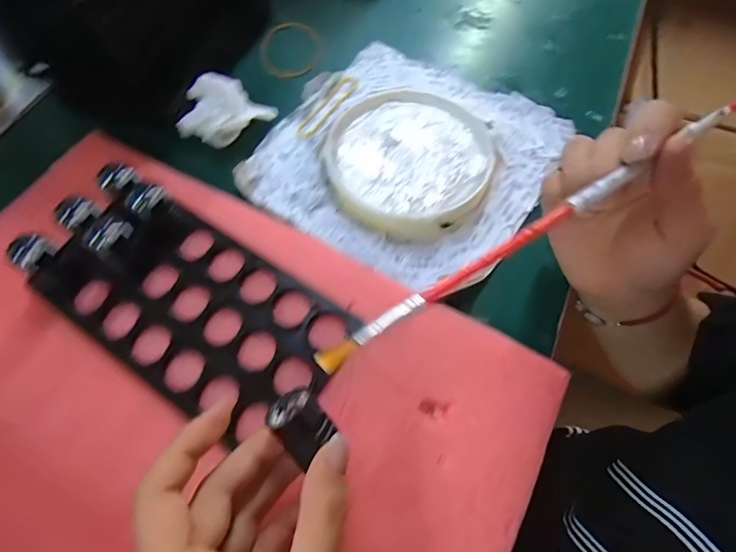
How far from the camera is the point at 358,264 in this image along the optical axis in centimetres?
27.9

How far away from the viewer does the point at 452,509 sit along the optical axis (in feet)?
0.693

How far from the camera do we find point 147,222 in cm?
26.1

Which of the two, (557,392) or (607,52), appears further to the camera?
(607,52)

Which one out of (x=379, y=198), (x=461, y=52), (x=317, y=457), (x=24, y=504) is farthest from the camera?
(x=461, y=52)

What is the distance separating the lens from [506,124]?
13.28 inches

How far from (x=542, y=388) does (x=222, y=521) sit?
0.175m

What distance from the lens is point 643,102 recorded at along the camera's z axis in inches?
18.41

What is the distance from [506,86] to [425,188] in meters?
0.138

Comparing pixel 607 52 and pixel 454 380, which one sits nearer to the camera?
pixel 454 380

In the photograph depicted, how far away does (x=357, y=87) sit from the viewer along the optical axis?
360mm

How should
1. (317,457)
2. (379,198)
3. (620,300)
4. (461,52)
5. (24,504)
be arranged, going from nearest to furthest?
(317,457) < (24,504) < (620,300) < (379,198) < (461,52)

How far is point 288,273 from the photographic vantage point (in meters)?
0.273

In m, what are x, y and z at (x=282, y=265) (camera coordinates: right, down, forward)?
(-0.055, -0.007, 0.275)

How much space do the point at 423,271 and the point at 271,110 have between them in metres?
0.177

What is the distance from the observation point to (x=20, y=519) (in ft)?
0.642

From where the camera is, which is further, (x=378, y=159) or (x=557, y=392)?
(x=378, y=159)

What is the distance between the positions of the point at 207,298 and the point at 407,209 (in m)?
0.142

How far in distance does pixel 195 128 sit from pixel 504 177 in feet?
0.762

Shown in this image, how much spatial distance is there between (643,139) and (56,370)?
31.8 centimetres

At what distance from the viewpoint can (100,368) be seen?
0.243m

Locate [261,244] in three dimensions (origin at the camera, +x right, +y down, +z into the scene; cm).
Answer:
(-7.0, -2.1, 28.2)

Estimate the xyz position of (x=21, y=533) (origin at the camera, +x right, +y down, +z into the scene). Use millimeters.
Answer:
(-157, 117, 193)
